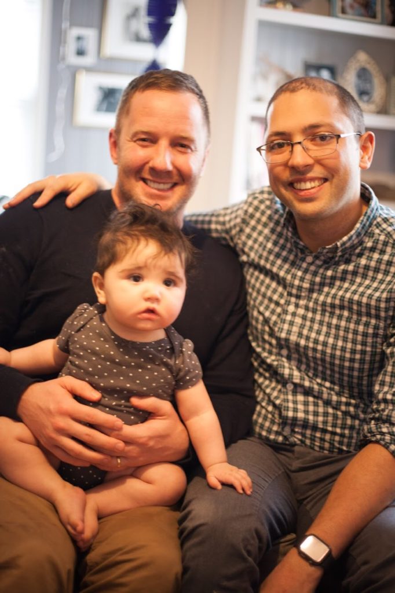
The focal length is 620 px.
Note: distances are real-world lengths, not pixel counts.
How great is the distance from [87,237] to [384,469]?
1028mm

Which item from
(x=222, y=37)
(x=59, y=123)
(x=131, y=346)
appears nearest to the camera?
(x=131, y=346)

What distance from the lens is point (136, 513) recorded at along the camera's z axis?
1.50 m

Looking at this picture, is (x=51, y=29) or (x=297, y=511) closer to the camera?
(x=297, y=511)

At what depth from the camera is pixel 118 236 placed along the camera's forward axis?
4.85ft

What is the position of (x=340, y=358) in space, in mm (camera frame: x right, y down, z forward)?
(403, 173, 1743)

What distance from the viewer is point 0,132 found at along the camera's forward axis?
128 inches

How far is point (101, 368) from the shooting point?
1493 mm

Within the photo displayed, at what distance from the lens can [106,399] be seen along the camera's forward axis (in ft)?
4.93

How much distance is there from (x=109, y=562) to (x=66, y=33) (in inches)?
111

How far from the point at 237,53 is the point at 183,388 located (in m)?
1.83

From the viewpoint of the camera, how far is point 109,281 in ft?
4.81

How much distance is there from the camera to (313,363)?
1790 mm

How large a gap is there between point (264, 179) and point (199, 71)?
0.59m

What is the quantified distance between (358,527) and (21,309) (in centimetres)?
107

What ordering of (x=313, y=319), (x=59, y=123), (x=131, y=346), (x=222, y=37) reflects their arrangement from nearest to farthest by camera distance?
(x=131, y=346) → (x=313, y=319) → (x=222, y=37) → (x=59, y=123)

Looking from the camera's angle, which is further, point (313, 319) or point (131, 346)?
point (313, 319)

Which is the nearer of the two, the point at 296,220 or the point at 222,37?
the point at 296,220

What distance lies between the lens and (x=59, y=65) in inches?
132

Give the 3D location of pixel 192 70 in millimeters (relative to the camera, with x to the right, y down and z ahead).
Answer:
(-23, -1037, 2842)

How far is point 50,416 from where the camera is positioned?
1476 millimetres

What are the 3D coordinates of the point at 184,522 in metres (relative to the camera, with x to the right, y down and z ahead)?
(-0.03, 0.54, 1.48)

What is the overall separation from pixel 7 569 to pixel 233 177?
2.04 m
